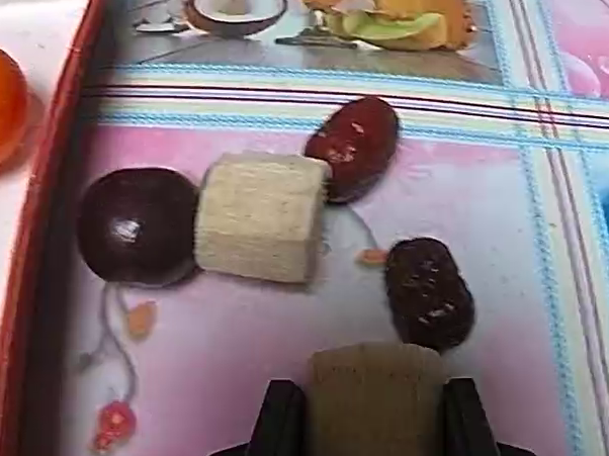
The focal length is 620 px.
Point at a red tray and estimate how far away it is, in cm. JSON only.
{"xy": [37, 203], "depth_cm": 11.6}
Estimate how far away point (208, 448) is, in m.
0.12
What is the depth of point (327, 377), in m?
0.11
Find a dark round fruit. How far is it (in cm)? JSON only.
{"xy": [136, 225], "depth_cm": 12.5}
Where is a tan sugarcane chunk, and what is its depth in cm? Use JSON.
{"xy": [373, 421], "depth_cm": 10.8}
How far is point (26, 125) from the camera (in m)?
0.14
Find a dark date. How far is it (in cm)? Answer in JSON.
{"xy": [427, 291], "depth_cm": 13.4}
